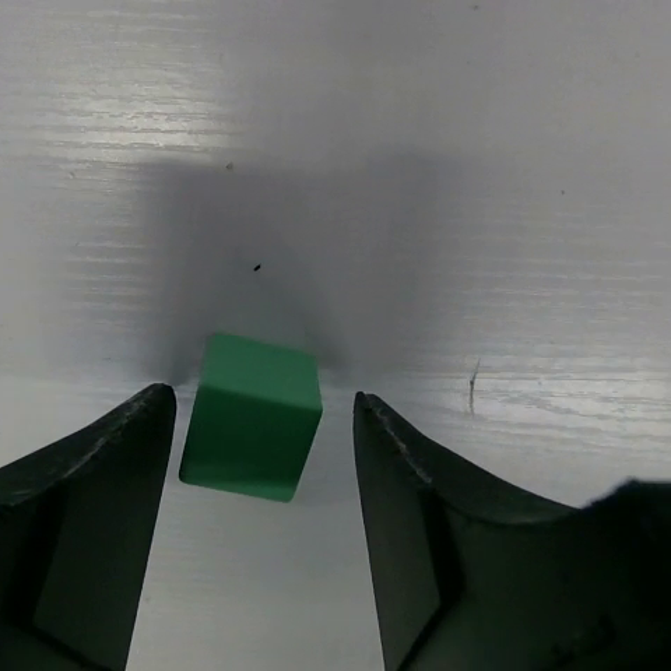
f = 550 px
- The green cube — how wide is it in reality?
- It's about 30 mm across.
